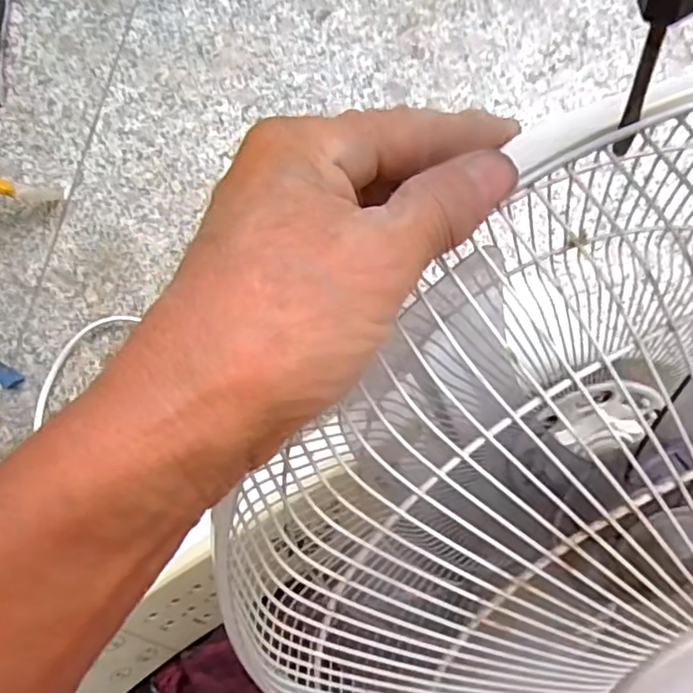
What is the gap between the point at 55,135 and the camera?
1.722ft

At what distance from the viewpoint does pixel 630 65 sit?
0.509 m

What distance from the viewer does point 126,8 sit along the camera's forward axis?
53.3cm

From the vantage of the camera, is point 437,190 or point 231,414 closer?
point 231,414

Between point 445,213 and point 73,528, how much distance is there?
0.119 meters

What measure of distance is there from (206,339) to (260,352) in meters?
0.012

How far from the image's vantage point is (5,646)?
13.1 centimetres

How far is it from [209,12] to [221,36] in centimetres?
2.7

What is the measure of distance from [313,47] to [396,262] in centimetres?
45.3

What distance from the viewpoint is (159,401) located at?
0.129m

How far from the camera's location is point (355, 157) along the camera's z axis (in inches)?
6.18

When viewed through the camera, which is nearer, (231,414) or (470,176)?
(231,414)

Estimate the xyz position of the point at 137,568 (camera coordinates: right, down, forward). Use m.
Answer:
(-0.051, 0.054, 0.144)

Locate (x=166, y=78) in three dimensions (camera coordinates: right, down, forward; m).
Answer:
(-0.163, -0.243, 0.526)

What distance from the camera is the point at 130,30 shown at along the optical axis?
1.742 feet

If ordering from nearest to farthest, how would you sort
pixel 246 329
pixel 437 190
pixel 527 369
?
pixel 246 329
pixel 437 190
pixel 527 369

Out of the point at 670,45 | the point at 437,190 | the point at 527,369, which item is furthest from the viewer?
the point at 670,45

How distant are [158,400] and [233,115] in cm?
45.1

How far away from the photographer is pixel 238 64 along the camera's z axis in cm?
52.5

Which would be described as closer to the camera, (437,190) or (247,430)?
(247,430)

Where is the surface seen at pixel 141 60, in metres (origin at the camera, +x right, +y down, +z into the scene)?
(-0.187, -0.261, 0.528)

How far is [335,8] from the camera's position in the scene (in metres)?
0.525

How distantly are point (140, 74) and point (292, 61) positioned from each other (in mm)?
139
